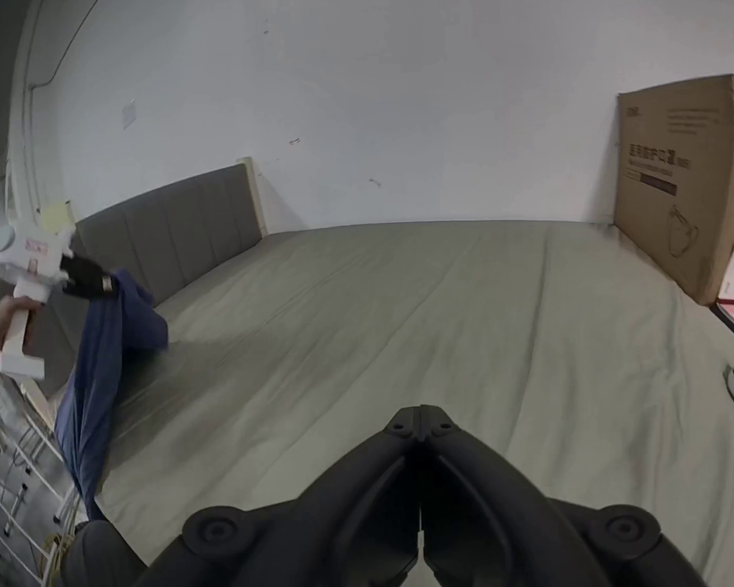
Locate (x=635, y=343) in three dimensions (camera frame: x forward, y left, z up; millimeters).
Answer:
(323, -415, -83)

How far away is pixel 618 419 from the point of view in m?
0.237

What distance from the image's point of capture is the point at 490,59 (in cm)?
72.1

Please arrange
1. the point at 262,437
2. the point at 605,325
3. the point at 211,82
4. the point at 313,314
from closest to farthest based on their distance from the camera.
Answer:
1. the point at 262,437
2. the point at 605,325
3. the point at 313,314
4. the point at 211,82

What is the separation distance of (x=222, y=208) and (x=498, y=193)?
3.536 ft

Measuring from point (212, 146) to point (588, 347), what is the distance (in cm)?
166.7

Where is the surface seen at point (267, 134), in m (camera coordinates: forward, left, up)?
(1.139, 0.459, 0.684)

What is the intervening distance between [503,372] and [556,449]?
133 millimetres

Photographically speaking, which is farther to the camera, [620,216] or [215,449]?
[620,216]

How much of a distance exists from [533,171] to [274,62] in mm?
1141

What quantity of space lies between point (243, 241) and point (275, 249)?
9.22 inches

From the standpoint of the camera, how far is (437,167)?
985 mm

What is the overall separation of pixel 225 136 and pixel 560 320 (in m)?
1.523

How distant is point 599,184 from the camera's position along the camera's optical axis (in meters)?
0.779

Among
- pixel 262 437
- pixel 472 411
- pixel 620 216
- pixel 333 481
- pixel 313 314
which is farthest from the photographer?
pixel 620 216

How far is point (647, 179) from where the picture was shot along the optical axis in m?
0.531

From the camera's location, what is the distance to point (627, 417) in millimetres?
232

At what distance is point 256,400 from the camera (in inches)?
15.92

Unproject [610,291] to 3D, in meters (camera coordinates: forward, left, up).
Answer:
(0.455, -0.488, 0.002)

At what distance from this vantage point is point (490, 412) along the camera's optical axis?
0.308 meters

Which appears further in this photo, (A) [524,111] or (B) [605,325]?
(A) [524,111]

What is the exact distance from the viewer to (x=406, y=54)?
0.809 metres
